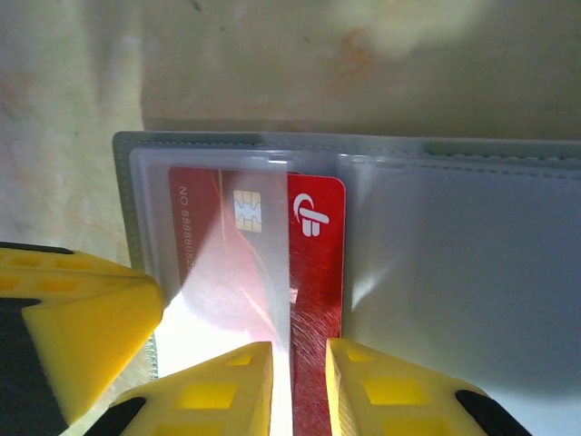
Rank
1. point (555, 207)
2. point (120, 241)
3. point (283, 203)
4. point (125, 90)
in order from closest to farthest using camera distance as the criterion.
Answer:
point (555, 207)
point (283, 203)
point (125, 90)
point (120, 241)

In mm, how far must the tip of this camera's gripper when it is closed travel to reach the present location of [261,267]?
26

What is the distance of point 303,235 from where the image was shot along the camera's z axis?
90 millimetres

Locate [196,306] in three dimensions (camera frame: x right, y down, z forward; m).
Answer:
(-0.033, 0.030, 0.120)

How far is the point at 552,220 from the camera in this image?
0.07 metres

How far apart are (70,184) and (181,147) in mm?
79

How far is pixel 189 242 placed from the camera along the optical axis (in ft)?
0.37

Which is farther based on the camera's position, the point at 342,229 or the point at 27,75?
the point at 27,75

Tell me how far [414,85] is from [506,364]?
0.218 ft

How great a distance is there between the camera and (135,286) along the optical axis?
0.11 meters

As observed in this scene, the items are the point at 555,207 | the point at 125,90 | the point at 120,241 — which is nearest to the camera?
the point at 555,207

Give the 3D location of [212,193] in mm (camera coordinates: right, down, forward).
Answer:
(-23, -7, 100)

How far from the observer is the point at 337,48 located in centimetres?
8.3

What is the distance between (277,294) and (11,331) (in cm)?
6.4

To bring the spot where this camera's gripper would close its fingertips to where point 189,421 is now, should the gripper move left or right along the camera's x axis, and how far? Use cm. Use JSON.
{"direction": "left", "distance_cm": 1.9}

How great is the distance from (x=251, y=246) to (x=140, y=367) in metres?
0.11

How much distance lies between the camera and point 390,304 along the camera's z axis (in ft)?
0.29

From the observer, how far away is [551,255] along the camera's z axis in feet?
0.23

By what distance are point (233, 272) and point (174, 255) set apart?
25 mm

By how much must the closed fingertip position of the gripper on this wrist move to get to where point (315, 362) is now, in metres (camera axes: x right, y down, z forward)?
(0.005, 0.004, 0.006)

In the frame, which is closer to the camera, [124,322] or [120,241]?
[124,322]

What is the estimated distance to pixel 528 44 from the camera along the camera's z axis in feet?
0.21

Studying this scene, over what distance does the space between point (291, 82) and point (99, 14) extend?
7.9cm

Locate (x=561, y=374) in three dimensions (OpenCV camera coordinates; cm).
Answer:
(5.7, 3.3, 7.5)

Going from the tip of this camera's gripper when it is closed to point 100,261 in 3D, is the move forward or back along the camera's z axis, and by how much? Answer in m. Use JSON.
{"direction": "forward", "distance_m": 0.030}

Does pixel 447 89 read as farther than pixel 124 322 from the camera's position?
No

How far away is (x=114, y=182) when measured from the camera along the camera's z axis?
0.14 m
